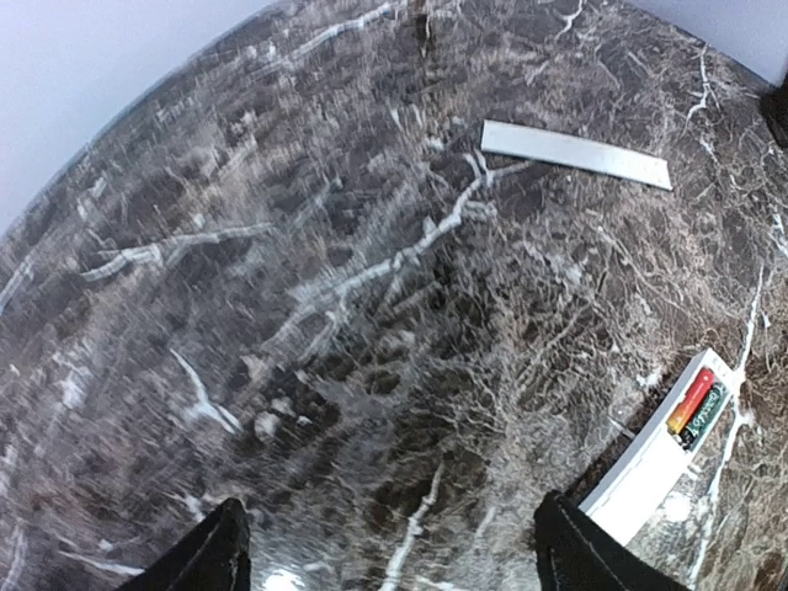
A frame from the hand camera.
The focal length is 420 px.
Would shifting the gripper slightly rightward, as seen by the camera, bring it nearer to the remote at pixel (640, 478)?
Yes
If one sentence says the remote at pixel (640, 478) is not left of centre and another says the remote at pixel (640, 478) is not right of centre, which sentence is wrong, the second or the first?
The second
